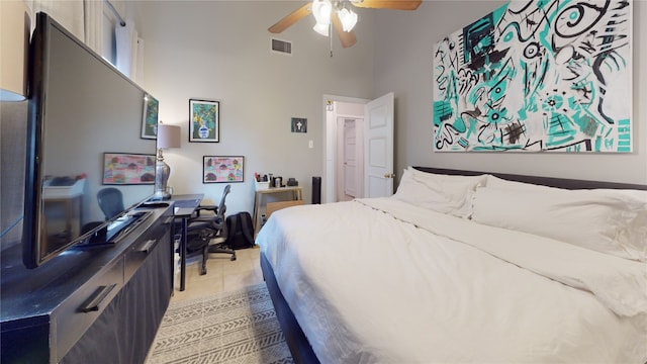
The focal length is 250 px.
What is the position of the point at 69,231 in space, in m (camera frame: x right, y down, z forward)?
(-0.84, 0.16, 0.83)

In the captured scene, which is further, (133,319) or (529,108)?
(529,108)

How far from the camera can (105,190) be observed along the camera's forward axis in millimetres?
1118

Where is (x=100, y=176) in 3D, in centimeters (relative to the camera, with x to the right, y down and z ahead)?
(-97, -2, 108)

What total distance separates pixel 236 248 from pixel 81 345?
251cm

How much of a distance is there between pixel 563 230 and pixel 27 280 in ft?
7.53

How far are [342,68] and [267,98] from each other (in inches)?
52.6

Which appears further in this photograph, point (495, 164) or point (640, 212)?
point (495, 164)

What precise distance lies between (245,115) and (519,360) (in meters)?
3.49

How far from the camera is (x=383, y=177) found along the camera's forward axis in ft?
11.8

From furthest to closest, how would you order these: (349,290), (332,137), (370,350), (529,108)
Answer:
(332,137), (529,108), (349,290), (370,350)

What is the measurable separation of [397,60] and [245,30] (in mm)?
2166

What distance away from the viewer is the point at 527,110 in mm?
2025

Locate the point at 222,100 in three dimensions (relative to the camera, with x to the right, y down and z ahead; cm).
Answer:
(-134, -108, 331)

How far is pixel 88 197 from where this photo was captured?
0.97 m

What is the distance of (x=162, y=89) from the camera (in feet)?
9.96

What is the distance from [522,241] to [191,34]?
12.9 ft

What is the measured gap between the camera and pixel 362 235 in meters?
1.51

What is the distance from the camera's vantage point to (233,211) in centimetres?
344

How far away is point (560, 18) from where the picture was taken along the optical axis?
180 cm

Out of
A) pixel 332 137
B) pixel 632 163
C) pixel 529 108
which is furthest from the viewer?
pixel 332 137

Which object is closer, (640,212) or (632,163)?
(640,212)

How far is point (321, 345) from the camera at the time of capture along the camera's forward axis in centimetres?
89
